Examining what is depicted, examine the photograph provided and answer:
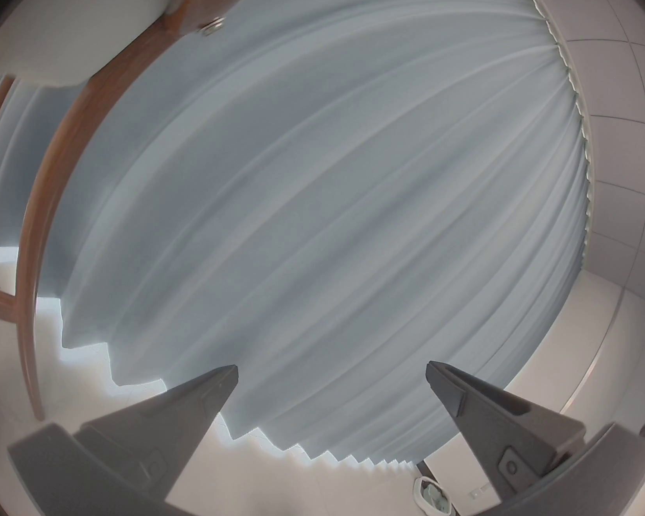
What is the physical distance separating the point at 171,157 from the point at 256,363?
42.3 cm

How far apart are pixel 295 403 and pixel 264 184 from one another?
0.55 metres

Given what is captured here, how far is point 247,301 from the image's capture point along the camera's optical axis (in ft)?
1.46

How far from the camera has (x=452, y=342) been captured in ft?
1.98

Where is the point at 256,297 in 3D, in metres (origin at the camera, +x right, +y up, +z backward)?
(-0.151, -0.088, -0.444)

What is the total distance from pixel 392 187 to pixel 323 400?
2.225 ft

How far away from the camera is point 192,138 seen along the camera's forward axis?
25.7 centimetres

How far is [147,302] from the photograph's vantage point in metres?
0.34

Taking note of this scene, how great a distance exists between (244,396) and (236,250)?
19.57 inches

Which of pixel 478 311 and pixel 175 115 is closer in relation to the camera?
pixel 175 115

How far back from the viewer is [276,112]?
30.6cm

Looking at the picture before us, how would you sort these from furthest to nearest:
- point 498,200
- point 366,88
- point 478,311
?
point 478,311 > point 498,200 > point 366,88

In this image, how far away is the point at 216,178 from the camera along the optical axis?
33.2cm

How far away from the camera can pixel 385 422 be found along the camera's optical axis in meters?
0.71

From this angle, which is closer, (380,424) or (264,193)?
(264,193)

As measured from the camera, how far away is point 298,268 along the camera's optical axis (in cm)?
43.2

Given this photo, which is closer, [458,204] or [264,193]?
[264,193]

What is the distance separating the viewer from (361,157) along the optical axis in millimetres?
358

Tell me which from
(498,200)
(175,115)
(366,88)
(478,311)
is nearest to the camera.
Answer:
(175,115)

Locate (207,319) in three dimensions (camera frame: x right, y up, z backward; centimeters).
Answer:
(-26.1, -13.6, -41.1)

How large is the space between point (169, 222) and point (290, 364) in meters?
0.47

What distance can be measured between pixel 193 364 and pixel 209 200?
41.1 centimetres

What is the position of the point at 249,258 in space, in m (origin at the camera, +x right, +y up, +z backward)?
(-0.135, -0.001, -0.363)
